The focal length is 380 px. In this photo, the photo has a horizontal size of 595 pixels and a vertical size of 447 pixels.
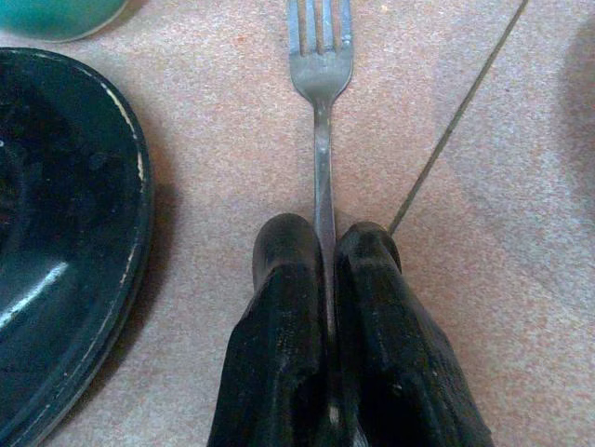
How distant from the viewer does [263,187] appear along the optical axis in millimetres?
118

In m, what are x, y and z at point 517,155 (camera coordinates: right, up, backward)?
(0.065, 0.020, -0.111)

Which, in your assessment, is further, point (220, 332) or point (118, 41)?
point (118, 41)

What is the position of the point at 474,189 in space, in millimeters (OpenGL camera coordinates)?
(51, 10, -109)

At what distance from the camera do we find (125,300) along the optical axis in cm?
10.0

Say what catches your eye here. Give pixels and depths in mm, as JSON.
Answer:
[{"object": "fork", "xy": [321, 65], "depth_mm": 130}, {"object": "counter", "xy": [231, 168], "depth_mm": 123}, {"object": "black pan", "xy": [55, 234], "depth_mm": 113}]

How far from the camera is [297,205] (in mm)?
114

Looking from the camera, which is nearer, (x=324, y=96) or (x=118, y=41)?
(x=324, y=96)

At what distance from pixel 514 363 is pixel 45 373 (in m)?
0.120

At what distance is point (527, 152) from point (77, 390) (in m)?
0.142

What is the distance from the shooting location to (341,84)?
12.7 centimetres

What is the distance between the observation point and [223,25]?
0.149 meters

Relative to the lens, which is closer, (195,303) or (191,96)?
(195,303)

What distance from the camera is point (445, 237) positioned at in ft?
0.344

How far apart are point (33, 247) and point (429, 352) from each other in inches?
4.57

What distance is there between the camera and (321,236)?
0.108 meters

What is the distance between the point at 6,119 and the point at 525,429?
7.21 inches

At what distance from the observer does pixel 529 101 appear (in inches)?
4.63
